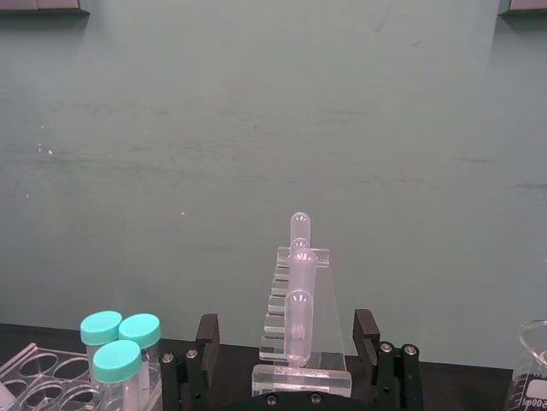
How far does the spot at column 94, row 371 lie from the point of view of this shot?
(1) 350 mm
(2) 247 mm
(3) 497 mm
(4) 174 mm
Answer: 2
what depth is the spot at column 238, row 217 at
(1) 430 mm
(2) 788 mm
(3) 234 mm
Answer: 2
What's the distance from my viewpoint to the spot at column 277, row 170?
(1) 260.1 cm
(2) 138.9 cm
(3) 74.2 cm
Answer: 3
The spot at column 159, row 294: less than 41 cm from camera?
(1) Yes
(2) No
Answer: 2
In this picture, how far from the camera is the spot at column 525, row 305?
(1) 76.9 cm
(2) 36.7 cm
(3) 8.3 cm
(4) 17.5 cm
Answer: 1
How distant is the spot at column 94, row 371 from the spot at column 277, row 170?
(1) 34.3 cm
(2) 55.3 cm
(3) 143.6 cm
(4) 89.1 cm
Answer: 2
